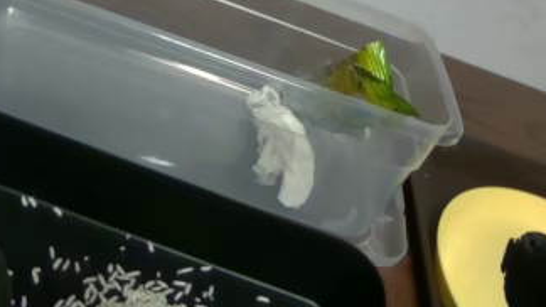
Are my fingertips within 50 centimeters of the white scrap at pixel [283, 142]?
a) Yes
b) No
a
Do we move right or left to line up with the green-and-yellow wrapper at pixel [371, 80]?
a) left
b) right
b
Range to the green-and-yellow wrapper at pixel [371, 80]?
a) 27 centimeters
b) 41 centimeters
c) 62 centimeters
a
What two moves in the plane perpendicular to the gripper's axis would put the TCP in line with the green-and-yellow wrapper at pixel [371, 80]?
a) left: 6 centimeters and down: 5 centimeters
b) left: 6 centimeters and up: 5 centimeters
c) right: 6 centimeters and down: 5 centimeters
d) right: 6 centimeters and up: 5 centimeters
c
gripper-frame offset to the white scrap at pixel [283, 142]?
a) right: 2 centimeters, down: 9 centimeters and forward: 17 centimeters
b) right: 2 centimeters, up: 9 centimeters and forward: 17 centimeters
a
